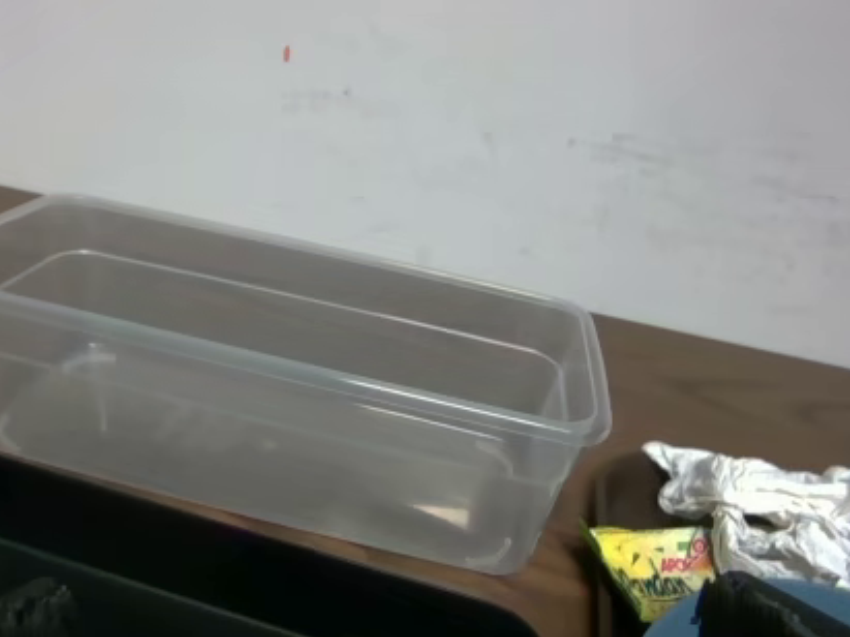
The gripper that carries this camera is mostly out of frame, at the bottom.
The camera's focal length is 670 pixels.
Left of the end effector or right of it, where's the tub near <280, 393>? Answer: Left
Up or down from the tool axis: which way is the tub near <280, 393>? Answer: Down
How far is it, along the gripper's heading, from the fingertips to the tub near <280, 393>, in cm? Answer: 18.5 centimeters
